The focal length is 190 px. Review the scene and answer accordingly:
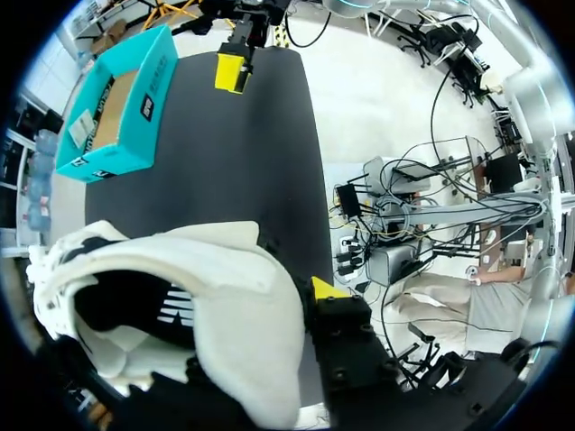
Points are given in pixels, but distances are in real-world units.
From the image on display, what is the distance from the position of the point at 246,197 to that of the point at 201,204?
102 millimetres

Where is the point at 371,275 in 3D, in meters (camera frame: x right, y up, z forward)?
(0.540, -0.391, 1.103)

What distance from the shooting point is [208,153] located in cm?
39.2

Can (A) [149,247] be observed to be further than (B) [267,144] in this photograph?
No

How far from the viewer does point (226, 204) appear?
39.5cm

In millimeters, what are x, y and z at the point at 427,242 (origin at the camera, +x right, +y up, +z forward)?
(871, -172, 946)

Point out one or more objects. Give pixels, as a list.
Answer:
- shoe [179,306]

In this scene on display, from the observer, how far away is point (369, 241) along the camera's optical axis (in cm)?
112.0

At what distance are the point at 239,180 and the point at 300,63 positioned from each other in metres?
0.42

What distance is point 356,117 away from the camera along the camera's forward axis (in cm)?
130.7

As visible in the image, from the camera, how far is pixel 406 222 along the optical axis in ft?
3.09

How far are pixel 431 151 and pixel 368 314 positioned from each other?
6.867 feet

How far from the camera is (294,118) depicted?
430 mm

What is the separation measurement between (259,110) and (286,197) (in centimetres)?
22.9

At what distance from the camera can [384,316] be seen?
1.26 m

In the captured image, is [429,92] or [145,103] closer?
[145,103]

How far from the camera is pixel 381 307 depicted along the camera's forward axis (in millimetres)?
1264

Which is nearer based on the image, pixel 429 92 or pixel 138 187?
pixel 138 187
